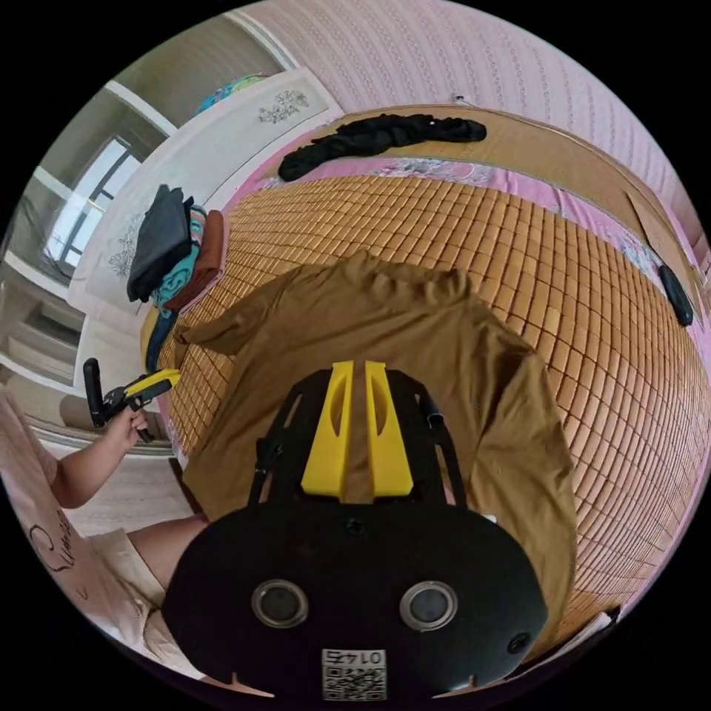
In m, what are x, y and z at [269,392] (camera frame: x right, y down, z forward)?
(-0.135, 0.048, 0.321)

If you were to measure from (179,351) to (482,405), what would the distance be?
76.1 centimetres

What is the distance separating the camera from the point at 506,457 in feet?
0.627

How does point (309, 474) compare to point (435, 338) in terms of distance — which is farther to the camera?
point (435, 338)

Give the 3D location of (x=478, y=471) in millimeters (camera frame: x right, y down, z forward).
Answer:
(147, 127, 200)

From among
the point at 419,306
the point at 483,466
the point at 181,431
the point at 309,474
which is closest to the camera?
the point at 309,474

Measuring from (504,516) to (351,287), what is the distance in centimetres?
39.1

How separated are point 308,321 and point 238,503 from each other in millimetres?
351

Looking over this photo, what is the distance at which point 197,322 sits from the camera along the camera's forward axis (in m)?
0.515

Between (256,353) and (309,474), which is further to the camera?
(256,353)

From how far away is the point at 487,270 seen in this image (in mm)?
251

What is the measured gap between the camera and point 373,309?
0.301 meters

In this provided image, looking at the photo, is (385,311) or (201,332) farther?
(201,332)

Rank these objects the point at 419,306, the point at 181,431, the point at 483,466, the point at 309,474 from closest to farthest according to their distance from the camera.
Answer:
the point at 309,474 < the point at 483,466 < the point at 419,306 < the point at 181,431

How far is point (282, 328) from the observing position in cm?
34.8

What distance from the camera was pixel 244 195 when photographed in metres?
0.729

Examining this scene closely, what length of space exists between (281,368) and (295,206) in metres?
0.491

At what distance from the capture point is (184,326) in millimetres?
550

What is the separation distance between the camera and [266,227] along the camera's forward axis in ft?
1.673

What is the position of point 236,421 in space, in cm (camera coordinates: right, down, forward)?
(-21.1, 10.5, 33.6)

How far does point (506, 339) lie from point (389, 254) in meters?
0.223

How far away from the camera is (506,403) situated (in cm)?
20.3

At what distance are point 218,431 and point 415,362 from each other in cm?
38.3
